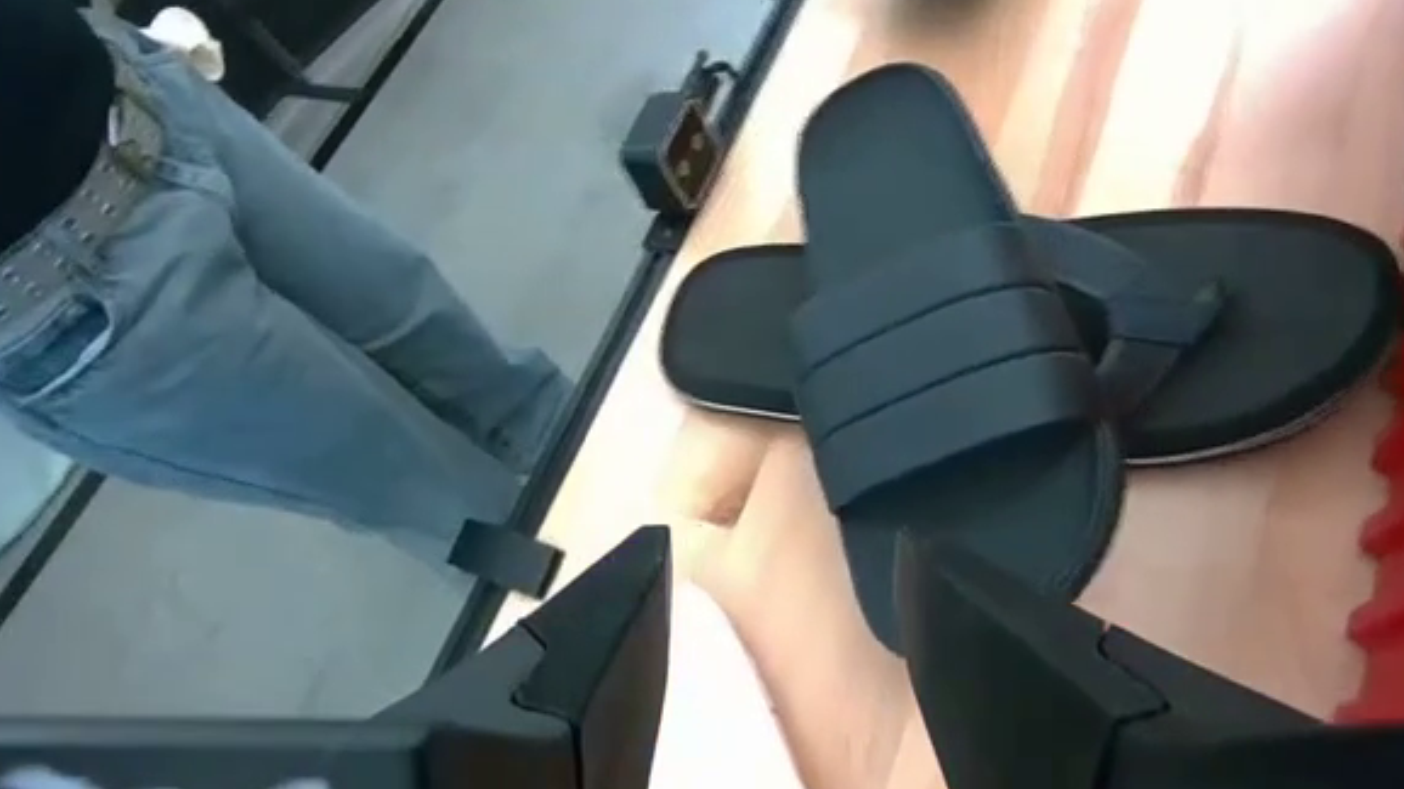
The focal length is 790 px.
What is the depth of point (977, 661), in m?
0.08
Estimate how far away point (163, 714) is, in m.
1.41
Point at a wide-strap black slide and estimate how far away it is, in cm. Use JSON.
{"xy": [948, 392], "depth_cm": 23.2}
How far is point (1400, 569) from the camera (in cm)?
24.1
